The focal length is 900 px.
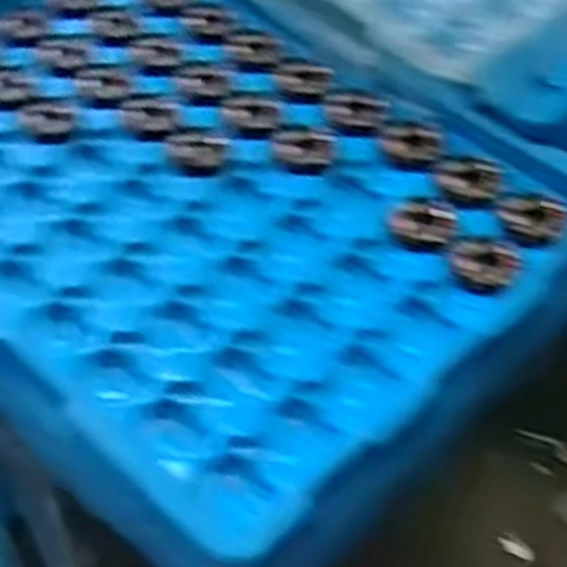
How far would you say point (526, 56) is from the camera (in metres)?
0.477

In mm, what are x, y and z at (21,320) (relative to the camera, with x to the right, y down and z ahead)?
(-119, 17, 403)

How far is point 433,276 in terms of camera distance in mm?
429

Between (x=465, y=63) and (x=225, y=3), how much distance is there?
0.518 ft

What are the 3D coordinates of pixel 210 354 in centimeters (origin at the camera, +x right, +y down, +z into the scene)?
(-3.3, 3.2, 40.2)

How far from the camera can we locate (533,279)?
16.41 inches

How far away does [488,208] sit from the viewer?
17.85 inches

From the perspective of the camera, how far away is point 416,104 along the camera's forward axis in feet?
1.555

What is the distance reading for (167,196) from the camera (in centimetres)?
46.3

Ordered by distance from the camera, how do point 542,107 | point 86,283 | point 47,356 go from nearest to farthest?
point 47,356 < point 86,283 < point 542,107

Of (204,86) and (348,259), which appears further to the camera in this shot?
(204,86)

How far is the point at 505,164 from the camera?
0.473 m

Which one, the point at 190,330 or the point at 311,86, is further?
the point at 311,86

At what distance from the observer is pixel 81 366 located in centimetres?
39.0

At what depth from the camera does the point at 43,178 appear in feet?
1.544

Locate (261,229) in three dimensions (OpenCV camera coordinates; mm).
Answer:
(-11, -26, 448)

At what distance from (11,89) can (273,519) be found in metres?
0.302

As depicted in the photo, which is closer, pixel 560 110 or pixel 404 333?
pixel 404 333

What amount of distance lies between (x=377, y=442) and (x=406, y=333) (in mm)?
67

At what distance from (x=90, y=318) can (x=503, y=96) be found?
234mm

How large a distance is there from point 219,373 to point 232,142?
0.469ft

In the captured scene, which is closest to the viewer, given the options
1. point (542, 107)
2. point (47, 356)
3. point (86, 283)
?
point (47, 356)

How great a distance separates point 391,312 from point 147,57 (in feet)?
0.725
